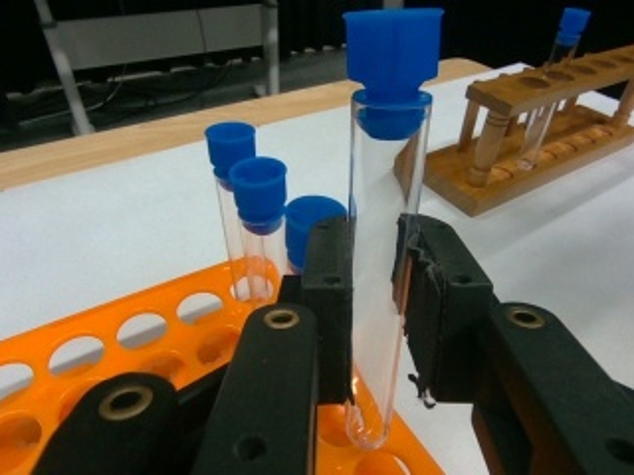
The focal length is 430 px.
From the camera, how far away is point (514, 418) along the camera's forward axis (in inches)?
2.66

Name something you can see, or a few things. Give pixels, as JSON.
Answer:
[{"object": "clear glass tube", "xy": [379, 268]}, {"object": "orange rack", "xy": [66, 347]}]

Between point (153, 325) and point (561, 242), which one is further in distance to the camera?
point (561, 242)

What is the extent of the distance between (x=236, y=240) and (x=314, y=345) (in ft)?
0.34

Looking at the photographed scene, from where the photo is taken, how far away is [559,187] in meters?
0.34

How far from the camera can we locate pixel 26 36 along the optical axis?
1.76m

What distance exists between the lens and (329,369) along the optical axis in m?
0.08

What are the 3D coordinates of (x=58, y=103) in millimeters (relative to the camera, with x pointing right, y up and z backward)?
(-1077, 558, -1836)

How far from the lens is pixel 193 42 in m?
1.64

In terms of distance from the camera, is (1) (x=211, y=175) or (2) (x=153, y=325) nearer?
(2) (x=153, y=325)

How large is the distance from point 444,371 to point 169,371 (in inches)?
4.42

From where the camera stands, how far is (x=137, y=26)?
4.936ft

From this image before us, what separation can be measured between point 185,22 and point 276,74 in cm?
39.5

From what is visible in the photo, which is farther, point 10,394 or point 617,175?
point 617,175

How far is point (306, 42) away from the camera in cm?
237.2

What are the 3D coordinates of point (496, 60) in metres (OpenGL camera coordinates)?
(0.494, 0.488, -1.158)

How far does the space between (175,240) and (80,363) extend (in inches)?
3.63

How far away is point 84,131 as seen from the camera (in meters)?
1.54
